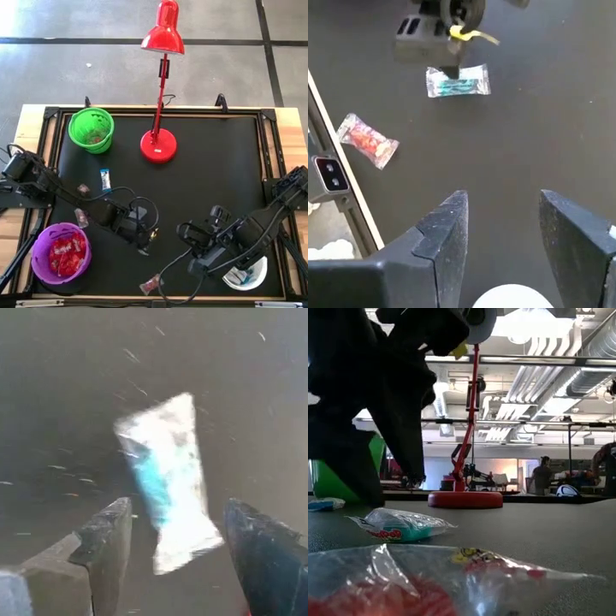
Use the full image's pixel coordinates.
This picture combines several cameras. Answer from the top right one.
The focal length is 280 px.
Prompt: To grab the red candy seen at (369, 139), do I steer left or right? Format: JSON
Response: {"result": "left"}

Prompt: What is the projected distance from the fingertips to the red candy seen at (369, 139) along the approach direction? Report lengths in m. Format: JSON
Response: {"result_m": 0.239}

